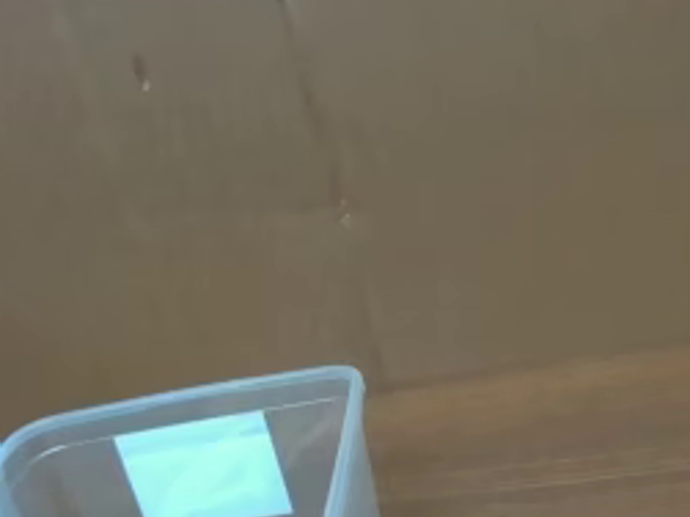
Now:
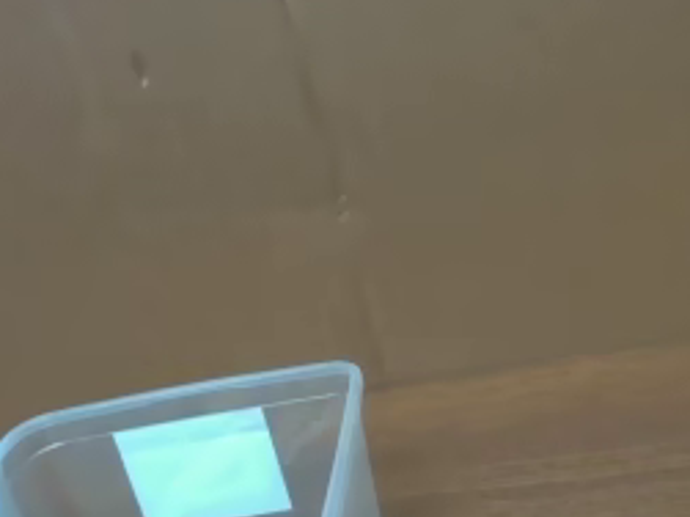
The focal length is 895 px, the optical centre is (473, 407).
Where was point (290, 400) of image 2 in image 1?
[291, 403]
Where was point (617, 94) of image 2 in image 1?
[617, 99]
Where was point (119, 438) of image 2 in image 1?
[120, 442]
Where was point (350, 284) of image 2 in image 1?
[351, 288]
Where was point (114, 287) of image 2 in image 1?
[115, 290]
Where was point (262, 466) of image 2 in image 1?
[263, 469]
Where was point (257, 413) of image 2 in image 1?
[258, 417]
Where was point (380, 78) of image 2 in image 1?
[381, 82]
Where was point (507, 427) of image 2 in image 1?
[507, 431]
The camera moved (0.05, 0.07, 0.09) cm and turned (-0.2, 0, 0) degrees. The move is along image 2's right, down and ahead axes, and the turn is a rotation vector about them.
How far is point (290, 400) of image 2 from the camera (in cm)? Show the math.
Match in image 1: (291, 403)
Lens distortion: small
With the camera's turn undone = (291, 403) rotated by (0.2, 0, 0) degrees = (291, 400)
Disparity in x = 291 - 290 = 1 px, too small to triangulate
Depth by eye ≈ 45.6 cm
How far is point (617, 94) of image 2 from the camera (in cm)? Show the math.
Match in image 1: (617, 99)
Lens distortion: small
With the camera's turn undone = (617, 99) rotated by (0.2, 0, 0) degrees = (617, 96)
Disparity in y = 96 - 94 = 2 px, too small to triangulate
Depth by eye ≈ 55.7 cm
